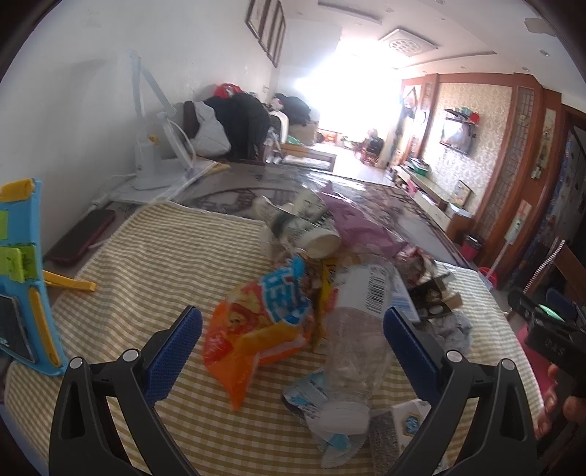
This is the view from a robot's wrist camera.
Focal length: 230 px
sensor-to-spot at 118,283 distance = 9 inches
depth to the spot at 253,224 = 16 inches
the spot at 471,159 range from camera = 84 inches
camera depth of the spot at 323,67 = 108 inches
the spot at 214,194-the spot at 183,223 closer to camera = The spot at 183,223
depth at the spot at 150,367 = 2 inches
